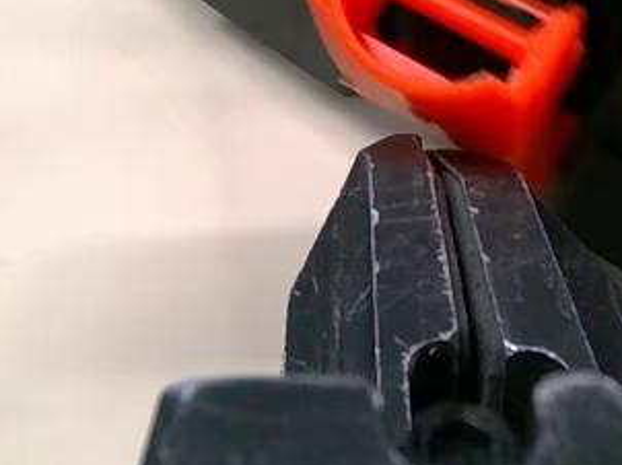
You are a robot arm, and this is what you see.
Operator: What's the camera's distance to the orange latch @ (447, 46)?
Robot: around 9.6cm
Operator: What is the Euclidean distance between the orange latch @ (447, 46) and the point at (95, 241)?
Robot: around 5.7cm
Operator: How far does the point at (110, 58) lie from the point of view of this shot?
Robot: around 13.6cm
